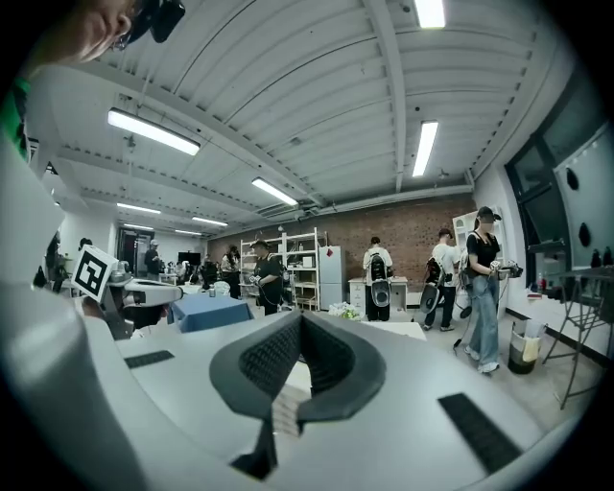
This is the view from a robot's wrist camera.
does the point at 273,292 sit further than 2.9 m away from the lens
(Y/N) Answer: N
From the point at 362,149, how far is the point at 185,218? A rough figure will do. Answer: about 5.6 m
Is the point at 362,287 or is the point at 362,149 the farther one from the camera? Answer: the point at 362,287
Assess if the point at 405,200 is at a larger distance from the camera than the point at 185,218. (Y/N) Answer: N
